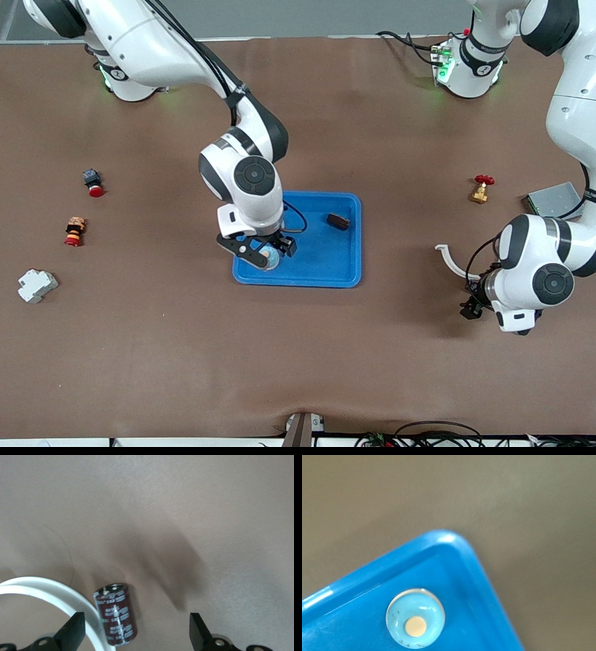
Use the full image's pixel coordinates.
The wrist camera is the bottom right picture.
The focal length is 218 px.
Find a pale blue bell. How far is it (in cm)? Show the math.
Position in the image: (415, 625)
Edges: (415, 589), (415, 648)
Apparent span = 648 - 589 = 59 px
Actual span ≈ 6.0 cm
Depth = focal length × actual span / apparent span = 218 × 6.0 / 59 = 22.2 cm
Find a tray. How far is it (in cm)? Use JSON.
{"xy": [325, 631], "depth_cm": 24.8}
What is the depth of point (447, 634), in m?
0.252
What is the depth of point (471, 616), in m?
0.251
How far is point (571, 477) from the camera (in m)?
0.246
